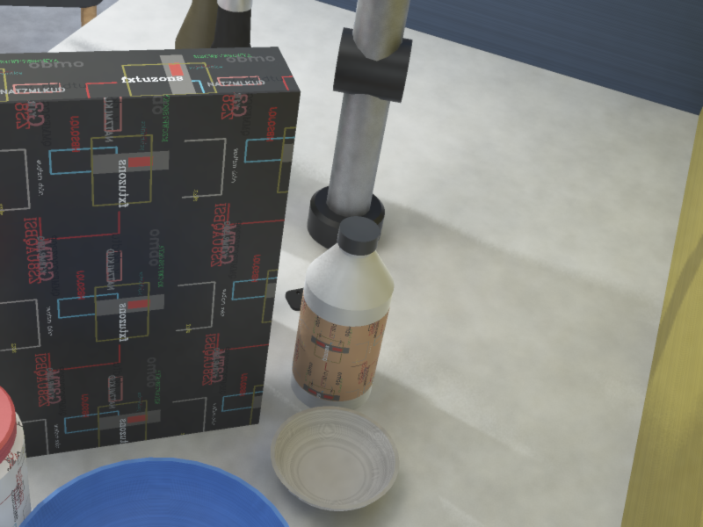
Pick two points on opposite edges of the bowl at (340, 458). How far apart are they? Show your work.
Physical size: about 9.6 cm
Opposite edges: (271, 458), (398, 458)
Size in pixels = 398 - 271 = 127 px
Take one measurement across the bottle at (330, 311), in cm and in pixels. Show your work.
Physical size: about 6.6 cm
Opposite edges: (300, 306), (385, 320)
Size in pixels = sqrt((385 - 300)^2 + (320 - 306)^2) = 86 px
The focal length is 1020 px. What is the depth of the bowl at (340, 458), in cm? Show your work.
Distance from the camera = focal length * physical size / size in pixels = 1020 * 9.6 / 127 = 77.1 cm
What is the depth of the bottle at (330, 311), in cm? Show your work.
Distance from the camera = focal length * physical size / size in pixels = 1020 * 6.6 / 86 = 78.3 cm
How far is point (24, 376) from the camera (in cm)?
69.4
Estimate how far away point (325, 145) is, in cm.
112.0
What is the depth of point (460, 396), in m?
0.859
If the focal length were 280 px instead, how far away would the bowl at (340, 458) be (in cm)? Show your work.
Distance from the camera = focal length * physical size / size in pixels = 280 * 9.6 / 127 = 21.2 cm
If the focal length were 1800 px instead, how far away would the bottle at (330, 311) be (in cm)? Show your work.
Distance from the camera = focal length * physical size / size in pixels = 1800 * 6.6 / 86 = 138.1 cm
